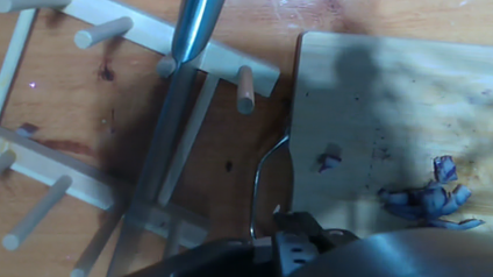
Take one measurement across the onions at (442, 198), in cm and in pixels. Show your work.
Actual span ~ 4.4 cm
Edges: (406, 219), (466, 186)
Span in pixels = sqrt((466 - 406)**2 + (219 - 186)**2) = 68 px
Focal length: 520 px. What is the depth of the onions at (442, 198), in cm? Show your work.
Distance = focal length * actual span / span in pixels = 520 * 4.4 / 68 = 33.6 cm
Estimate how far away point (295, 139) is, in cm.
35.1
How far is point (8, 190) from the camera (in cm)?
39.2
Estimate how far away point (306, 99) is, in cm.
34.6
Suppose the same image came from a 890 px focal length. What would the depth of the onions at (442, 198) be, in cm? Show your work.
Distance = focal length * actual span / span in pixels = 890 * 4.4 / 68 = 57.6 cm
